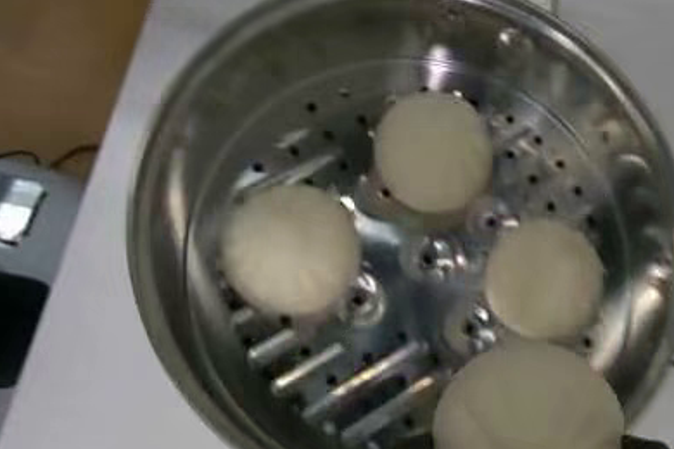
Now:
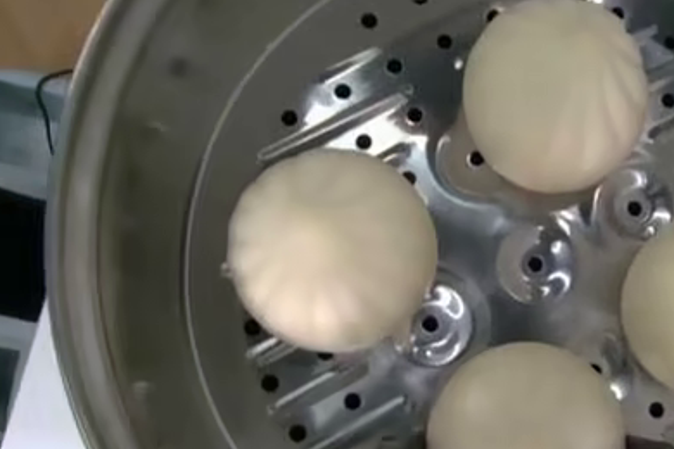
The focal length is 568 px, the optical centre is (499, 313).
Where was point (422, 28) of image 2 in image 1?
[346, 112]
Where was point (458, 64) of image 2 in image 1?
[371, 133]
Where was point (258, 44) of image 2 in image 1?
[237, 122]
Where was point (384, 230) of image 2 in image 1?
[327, 229]
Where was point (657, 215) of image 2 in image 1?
[506, 225]
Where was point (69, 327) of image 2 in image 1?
[139, 280]
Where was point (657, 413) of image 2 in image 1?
hidden
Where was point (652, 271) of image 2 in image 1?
[500, 255]
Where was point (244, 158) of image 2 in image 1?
[227, 194]
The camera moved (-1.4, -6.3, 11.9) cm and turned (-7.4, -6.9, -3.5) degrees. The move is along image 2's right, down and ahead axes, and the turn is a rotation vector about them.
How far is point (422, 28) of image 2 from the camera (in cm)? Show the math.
Same point in image 1: (346, 112)
Lens distortion: small
Without the rotation = (346, 112) rotated by (7.4, 6.9, 3.5) degrees = (426, 24)
Shift in x = 426 − 422 = 4 px, too small to triangulate
Depth ≈ 24.3 cm
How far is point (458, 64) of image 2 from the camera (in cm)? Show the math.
Same point in image 1: (371, 133)
Lens distortion: small
Without the rotation = (371, 133) rotated by (7.4, 6.9, 3.5) degrees = (450, 47)
Shift in y = 47 − 64 = -17 px
Pixels from centre = 47 − 313 = -266 px
Depth = (focal length × move down − pixels from centre × move ahead) / shift = (568 × (-6.3) − (-266) × 11.9) / (-17) = (-3578.4 − (-3165.4)) / (-17) = -413 / (-17) = 24.3 cm
